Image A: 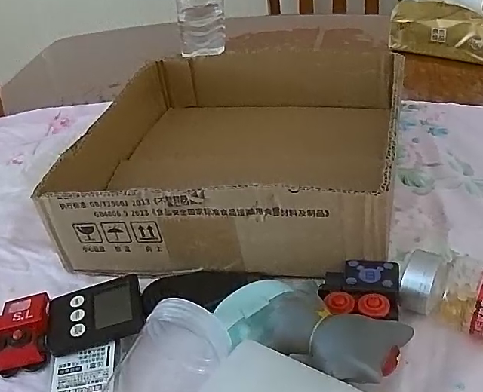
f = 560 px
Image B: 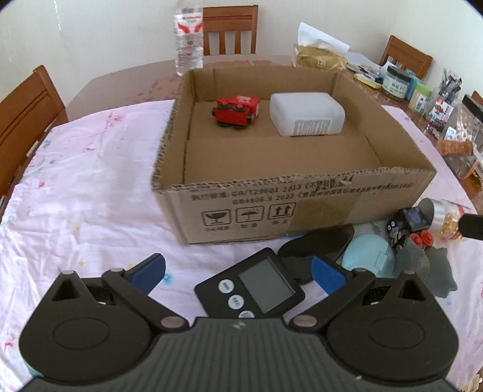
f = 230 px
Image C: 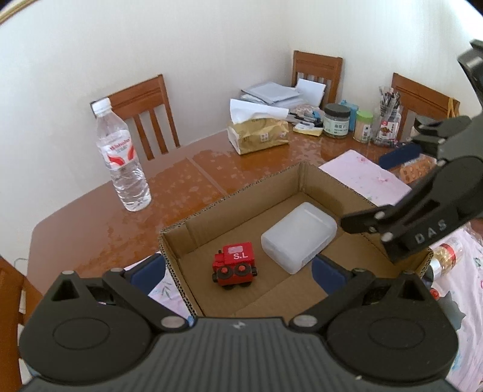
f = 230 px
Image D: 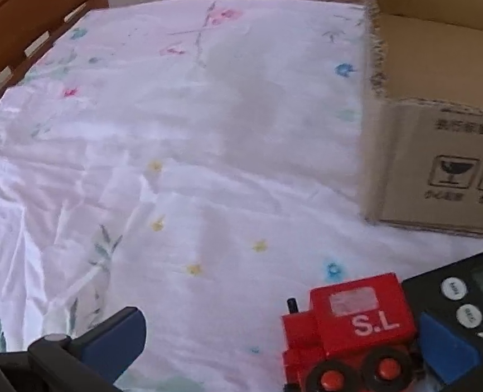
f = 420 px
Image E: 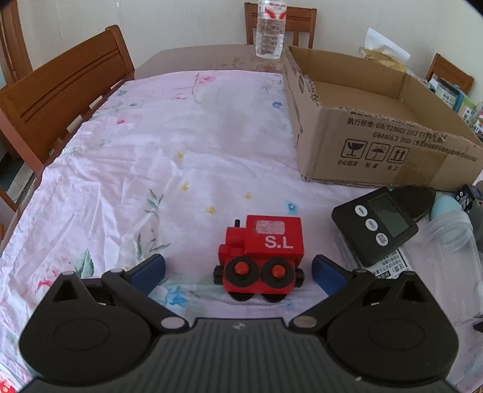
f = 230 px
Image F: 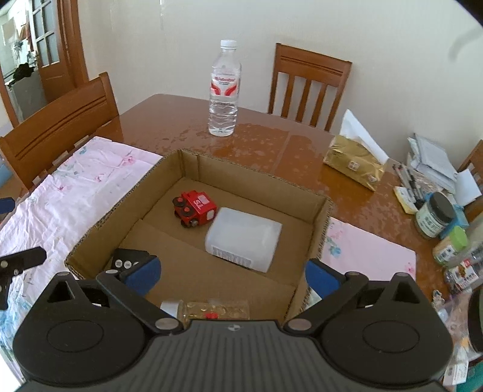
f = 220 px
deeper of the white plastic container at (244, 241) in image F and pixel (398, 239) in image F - Pixel (398, 239) in image F.
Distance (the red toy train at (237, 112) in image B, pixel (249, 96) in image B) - 0.095m.
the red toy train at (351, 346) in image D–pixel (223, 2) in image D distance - 0.369m.
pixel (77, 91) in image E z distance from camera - 0.337m.
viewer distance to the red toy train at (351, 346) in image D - 0.134m.
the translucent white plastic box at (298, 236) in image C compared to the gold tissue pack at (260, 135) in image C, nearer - The translucent white plastic box.
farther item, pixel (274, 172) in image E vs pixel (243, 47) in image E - Pixel (243, 47) in image E.
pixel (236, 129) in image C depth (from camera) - 0.497m.
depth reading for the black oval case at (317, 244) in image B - 0.185m.
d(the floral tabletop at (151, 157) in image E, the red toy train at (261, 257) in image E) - 0.157m.
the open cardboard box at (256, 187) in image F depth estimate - 0.336m.
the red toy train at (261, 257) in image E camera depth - 0.125m.
